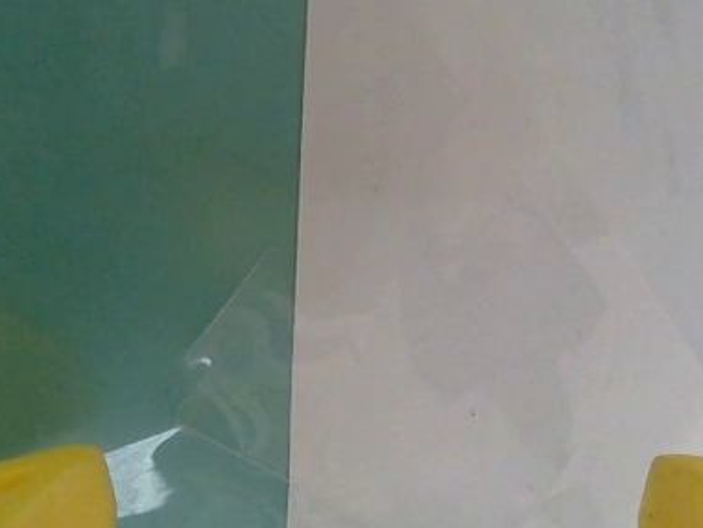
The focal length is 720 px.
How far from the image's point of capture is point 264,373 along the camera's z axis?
0.389 ft

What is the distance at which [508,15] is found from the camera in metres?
0.119

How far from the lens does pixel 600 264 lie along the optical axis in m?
0.149

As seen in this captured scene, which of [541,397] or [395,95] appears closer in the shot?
[395,95]

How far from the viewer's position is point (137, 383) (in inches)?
4.28

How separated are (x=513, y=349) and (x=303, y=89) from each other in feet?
0.230

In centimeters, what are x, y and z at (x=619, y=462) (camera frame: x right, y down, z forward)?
(6.6, 4.9, 17.6)

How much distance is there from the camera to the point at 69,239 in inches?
3.83

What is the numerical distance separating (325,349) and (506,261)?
3.9 cm

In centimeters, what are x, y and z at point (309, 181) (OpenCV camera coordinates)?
(-0.6, -1.3, 11.1)

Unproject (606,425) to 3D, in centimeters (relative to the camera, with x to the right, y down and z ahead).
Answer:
(6.0, 3.8, 16.8)

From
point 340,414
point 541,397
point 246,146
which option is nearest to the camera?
point 246,146

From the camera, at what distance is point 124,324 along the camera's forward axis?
4.13 inches

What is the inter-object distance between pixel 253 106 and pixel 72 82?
0.024 metres

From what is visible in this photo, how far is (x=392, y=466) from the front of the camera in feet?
0.457

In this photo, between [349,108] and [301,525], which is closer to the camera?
[349,108]

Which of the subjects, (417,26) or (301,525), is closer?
(417,26)

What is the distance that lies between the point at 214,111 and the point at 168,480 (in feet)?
0.194

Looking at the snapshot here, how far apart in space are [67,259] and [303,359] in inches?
1.64

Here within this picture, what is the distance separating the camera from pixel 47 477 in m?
0.082

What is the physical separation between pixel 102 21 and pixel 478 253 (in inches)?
2.91

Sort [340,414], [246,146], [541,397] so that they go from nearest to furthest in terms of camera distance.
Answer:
[246,146], [340,414], [541,397]

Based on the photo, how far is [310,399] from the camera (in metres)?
0.125
